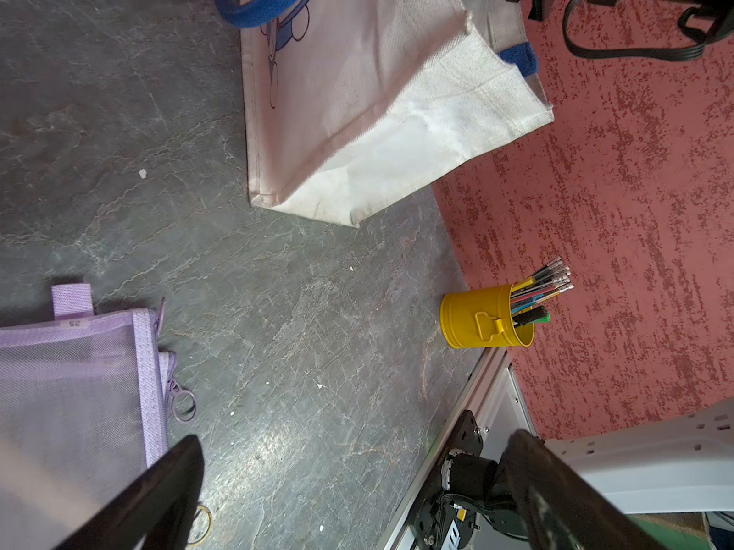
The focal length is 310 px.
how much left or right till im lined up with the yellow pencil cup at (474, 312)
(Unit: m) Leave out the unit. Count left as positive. -0.182
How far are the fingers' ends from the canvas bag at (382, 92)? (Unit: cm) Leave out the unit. 19.7
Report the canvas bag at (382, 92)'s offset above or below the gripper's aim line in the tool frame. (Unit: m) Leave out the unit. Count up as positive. 0.095
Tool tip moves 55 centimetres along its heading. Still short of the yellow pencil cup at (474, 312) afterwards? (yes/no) no
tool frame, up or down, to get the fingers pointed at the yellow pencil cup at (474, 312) down
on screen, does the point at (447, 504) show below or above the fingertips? below
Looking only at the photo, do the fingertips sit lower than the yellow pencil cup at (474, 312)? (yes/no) yes
